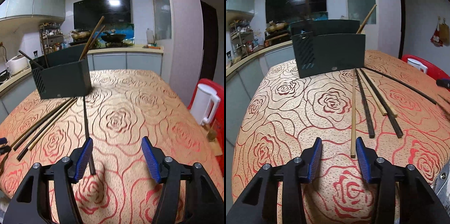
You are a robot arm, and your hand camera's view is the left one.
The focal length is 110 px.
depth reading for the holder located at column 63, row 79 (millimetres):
298
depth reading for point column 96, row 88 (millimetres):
370
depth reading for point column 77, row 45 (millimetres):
269
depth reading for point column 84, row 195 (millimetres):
109
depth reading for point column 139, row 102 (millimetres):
282
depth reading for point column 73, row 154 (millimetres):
86
